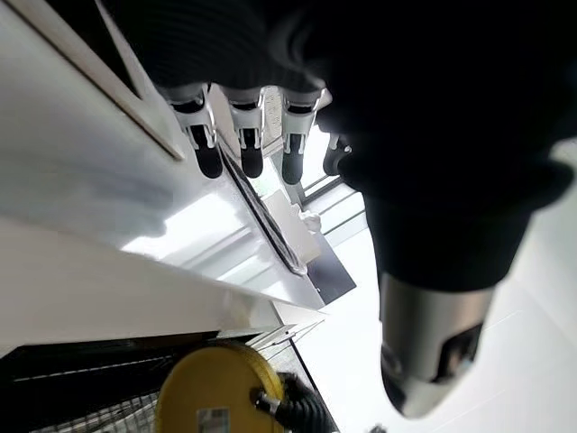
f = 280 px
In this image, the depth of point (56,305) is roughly 9.4 cm.
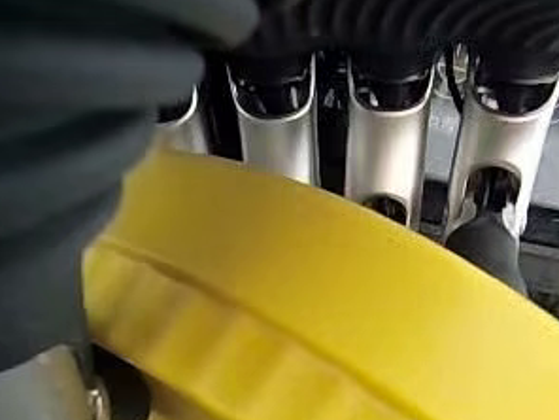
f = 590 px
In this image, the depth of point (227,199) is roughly 9.8 cm.
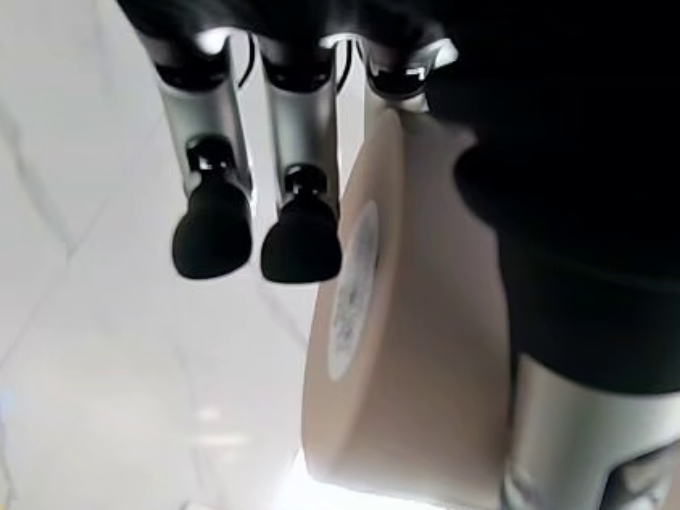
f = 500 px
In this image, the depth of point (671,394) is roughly 6.5 cm.
